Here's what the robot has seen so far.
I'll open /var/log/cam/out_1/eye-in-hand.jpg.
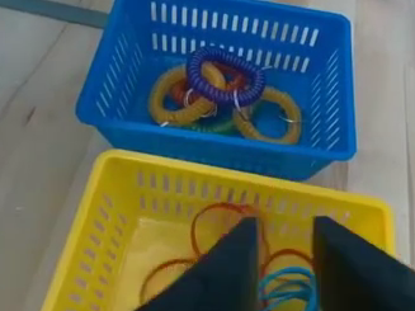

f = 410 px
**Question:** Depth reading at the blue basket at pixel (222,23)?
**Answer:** It's roughly 11.3 in from the lens.

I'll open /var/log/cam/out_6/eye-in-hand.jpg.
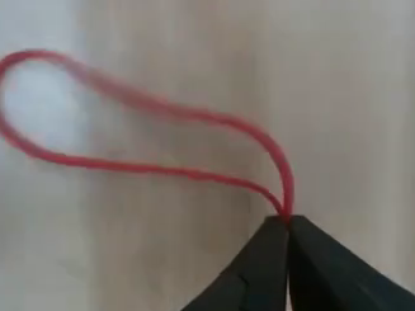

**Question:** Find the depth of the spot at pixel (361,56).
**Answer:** It's about 4.3 in away.

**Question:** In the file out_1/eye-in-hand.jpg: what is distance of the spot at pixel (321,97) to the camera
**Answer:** About 11.0 in from the camera.

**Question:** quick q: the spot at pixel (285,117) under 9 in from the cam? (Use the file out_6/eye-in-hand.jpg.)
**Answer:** yes

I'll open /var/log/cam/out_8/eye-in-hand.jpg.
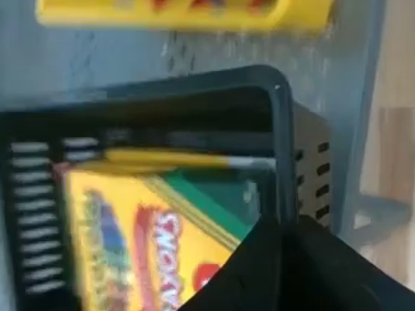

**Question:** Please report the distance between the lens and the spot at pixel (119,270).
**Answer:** Approximately 6.8 in.

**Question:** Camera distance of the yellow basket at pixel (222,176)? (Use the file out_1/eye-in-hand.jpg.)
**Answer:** Close to 8.3 in.

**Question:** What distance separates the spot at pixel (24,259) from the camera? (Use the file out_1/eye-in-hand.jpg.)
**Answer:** 9.6 in or so.

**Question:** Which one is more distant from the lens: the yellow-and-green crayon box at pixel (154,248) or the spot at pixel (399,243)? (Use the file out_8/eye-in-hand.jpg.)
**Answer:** The spot at pixel (399,243) is the more distant one.

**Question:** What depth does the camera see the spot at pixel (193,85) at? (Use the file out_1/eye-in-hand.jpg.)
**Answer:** The camera is 10.3 in from the spot at pixel (193,85).

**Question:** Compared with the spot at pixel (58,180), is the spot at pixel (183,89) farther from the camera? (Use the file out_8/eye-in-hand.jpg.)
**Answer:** no

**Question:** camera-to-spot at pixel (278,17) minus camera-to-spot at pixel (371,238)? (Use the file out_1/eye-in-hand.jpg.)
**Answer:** I'd say 2.8 in.

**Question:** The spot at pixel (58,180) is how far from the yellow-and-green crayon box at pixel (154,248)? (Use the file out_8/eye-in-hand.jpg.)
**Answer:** About 2.8 in apart.

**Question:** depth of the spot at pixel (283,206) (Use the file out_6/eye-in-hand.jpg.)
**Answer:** Maybe 4.5 in.

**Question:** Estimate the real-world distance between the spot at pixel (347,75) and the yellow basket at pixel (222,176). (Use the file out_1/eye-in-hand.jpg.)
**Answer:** They're about 4.2 in apart.

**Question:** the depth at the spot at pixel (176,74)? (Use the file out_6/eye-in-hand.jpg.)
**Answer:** The depth is 4.2 in.

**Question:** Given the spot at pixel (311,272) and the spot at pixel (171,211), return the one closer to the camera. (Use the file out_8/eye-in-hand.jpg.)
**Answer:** Closer: the spot at pixel (311,272)

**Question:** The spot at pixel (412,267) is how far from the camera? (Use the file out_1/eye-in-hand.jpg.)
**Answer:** 9.7 in from the camera.

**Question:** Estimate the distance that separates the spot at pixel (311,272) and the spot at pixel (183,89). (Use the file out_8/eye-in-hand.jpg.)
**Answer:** Roughly 2.5 in in a straight line.

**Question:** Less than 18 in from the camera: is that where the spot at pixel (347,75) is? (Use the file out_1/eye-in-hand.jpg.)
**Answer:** yes

